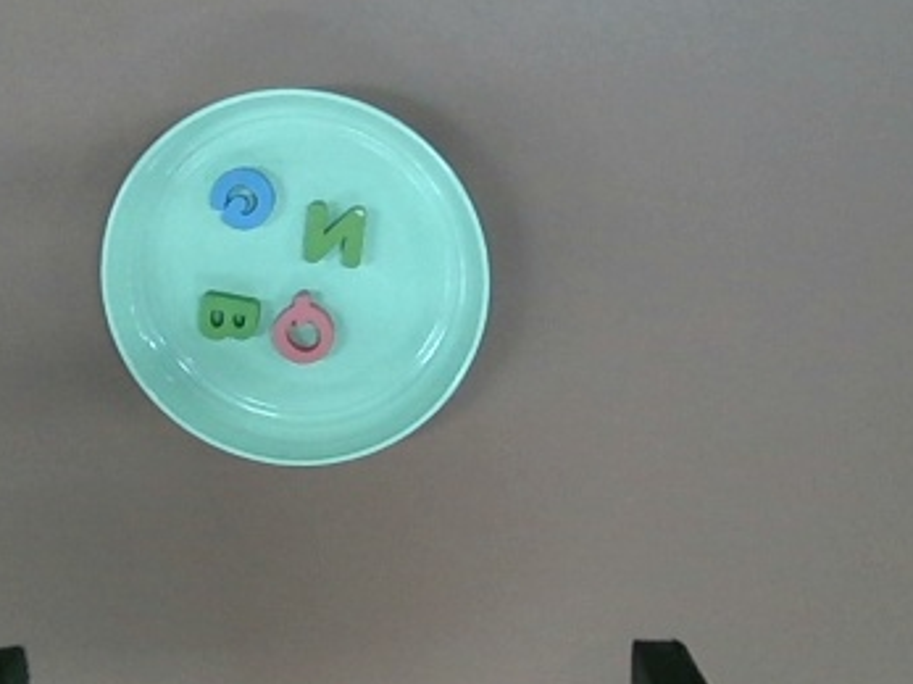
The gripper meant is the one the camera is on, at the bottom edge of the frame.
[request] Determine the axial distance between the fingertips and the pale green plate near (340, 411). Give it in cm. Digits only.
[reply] 38.6
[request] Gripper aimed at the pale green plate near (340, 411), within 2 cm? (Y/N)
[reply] N
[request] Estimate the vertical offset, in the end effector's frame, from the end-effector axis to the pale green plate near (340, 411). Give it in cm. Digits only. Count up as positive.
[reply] -5.1
